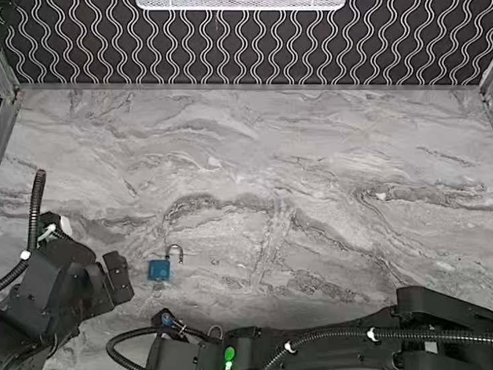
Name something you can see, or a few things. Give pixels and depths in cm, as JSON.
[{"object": "blue padlock", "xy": [163, 270], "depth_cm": 92.3}]
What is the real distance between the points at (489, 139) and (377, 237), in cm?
38.4
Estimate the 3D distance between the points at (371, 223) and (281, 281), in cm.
22.0
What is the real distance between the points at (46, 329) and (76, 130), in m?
0.671
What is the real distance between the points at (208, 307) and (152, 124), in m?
0.444
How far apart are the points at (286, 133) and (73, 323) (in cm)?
67.7
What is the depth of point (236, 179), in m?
1.057
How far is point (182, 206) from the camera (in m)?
1.019
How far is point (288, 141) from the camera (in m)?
1.125
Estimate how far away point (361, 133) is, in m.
1.135
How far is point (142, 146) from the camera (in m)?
1.116
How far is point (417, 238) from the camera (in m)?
0.977
